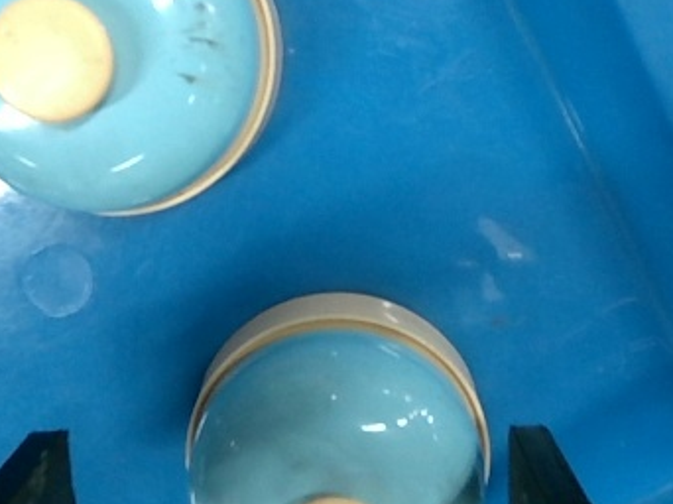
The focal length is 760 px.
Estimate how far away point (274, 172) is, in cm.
16.2
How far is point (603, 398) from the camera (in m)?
0.168
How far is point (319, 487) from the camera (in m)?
0.131
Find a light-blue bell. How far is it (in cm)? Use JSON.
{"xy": [337, 477], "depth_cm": 13.1}
